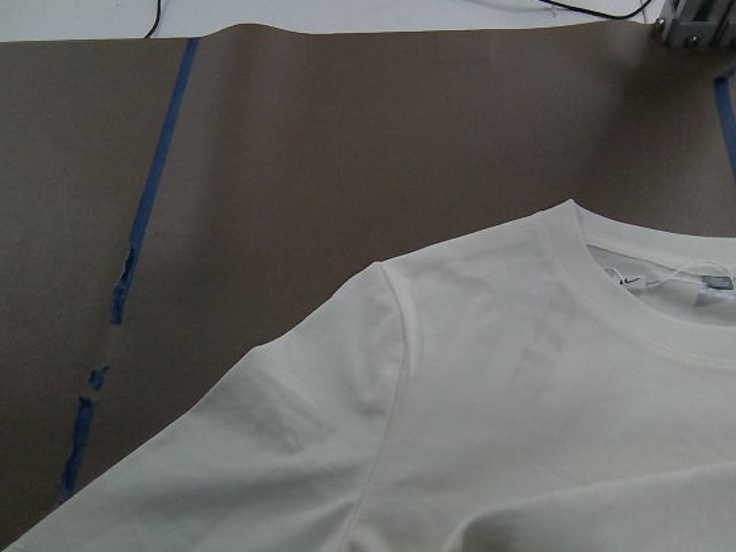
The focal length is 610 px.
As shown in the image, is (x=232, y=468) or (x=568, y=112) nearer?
(x=232, y=468)

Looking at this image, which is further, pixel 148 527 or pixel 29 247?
pixel 29 247

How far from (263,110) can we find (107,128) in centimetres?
12.0

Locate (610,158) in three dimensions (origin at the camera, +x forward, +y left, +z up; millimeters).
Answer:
(408, -163, 79)

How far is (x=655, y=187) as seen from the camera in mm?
394

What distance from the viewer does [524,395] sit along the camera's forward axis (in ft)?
1.099

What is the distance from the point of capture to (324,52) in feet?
1.583

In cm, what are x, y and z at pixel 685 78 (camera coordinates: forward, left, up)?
(43.4, -22.9, 14.2)

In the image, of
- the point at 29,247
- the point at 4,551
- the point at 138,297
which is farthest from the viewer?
the point at 29,247

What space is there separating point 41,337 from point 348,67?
0.288 metres

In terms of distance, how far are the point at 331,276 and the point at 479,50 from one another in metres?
0.221

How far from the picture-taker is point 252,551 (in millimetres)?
311

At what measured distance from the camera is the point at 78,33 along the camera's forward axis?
0.686m

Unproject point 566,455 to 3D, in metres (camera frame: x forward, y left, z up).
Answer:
(0.317, -0.104, -0.094)

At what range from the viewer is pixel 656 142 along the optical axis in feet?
1.346

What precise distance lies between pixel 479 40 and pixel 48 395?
391 millimetres

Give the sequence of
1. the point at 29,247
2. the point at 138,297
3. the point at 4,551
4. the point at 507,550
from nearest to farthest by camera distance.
the point at 507,550, the point at 4,551, the point at 138,297, the point at 29,247

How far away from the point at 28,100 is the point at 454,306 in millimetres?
378

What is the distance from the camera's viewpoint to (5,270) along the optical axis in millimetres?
410

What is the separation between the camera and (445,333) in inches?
14.07

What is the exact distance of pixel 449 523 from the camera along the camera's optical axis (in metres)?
0.307

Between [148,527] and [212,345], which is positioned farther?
[212,345]

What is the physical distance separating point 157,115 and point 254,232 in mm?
139
